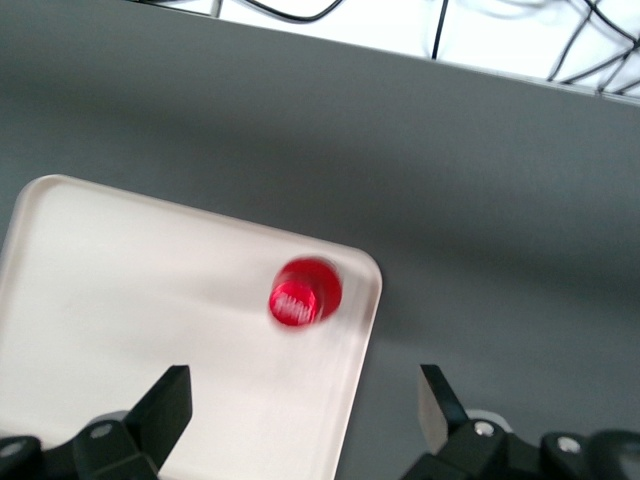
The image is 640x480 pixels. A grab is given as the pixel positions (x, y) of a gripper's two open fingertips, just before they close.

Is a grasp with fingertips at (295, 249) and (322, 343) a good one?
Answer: Yes

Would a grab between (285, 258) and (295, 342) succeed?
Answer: Yes

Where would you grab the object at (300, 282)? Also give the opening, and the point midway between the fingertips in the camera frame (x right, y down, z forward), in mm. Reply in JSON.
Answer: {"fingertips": [[268, 271], [336, 317]], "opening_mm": 69, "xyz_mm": [-18, 45, 325]}

